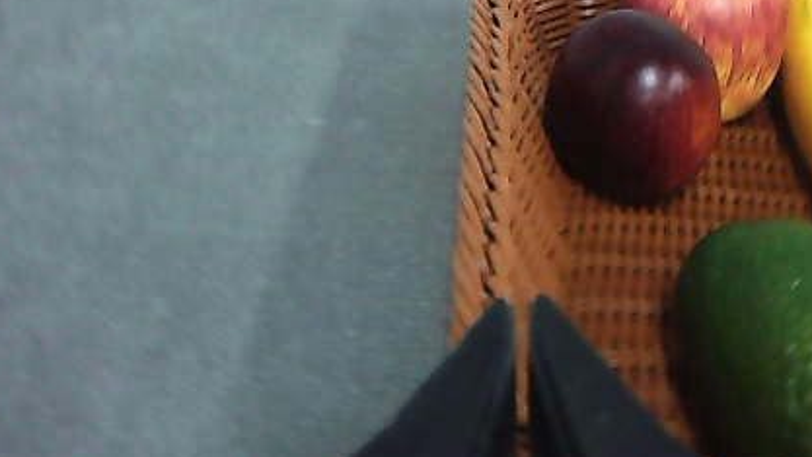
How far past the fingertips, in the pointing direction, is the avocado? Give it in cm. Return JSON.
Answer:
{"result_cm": 6.5}
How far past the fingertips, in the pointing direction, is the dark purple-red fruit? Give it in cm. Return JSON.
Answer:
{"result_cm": 17.1}
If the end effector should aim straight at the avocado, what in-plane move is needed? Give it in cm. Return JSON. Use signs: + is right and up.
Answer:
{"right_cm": 6.3, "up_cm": -5.6}
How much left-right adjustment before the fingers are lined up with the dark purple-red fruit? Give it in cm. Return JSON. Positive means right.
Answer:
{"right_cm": 3.5}
